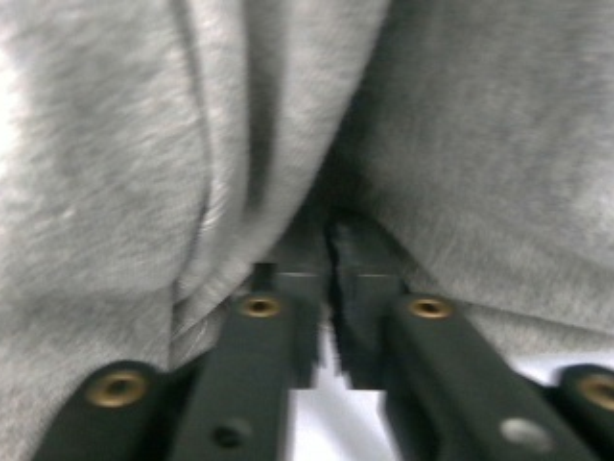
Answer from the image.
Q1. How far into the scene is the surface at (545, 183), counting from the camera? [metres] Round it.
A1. 0.10 m.

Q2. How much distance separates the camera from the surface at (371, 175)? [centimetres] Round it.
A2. 12 cm.

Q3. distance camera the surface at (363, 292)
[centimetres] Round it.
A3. 8 cm.

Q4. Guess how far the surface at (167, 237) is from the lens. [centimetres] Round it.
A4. 9 cm.

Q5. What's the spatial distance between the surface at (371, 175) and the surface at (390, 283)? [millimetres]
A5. 47 mm.

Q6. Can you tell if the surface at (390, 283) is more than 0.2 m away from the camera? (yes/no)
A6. No.

